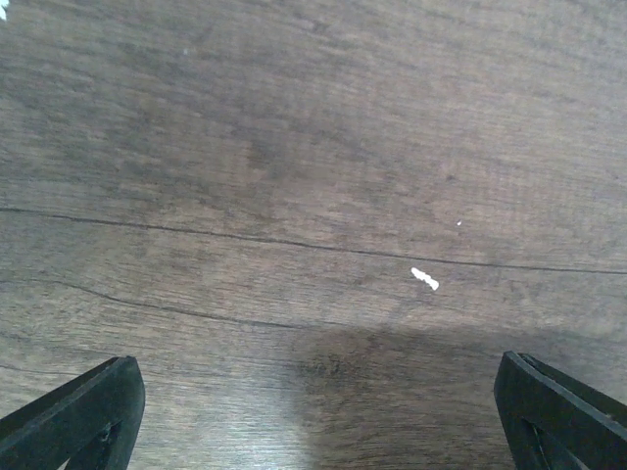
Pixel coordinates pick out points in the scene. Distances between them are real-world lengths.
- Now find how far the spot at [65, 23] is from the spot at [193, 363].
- 12.9 centimetres
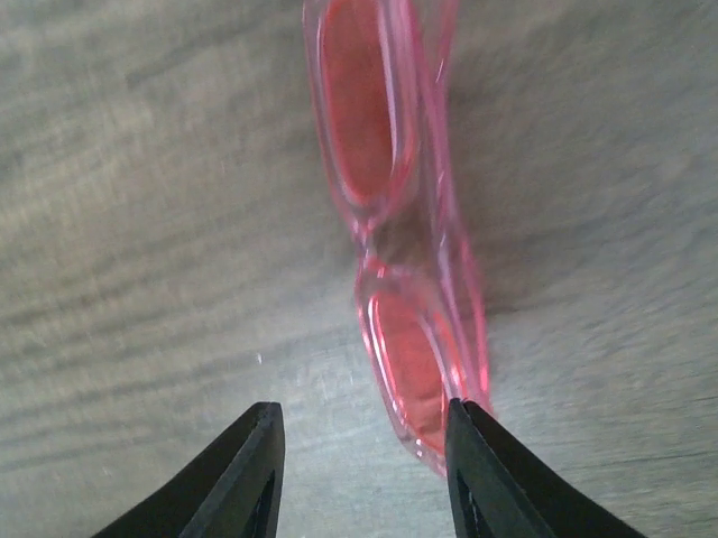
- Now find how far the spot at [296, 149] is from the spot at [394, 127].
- 3.1 centimetres
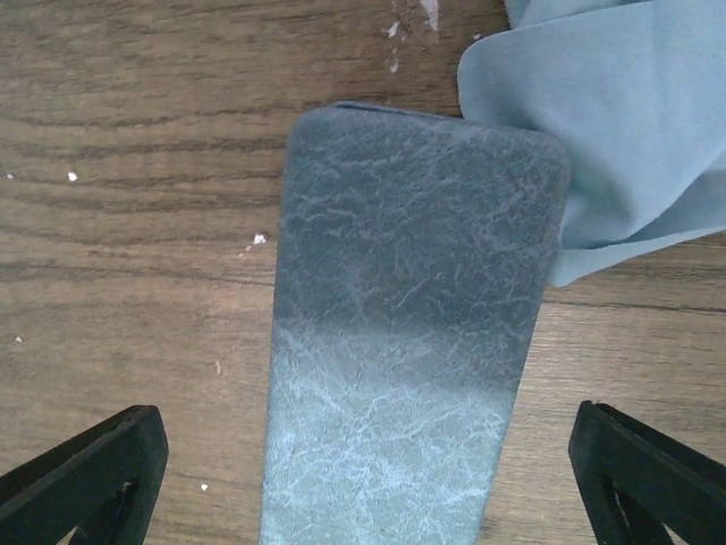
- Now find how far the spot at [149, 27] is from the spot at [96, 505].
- 13.0 centimetres
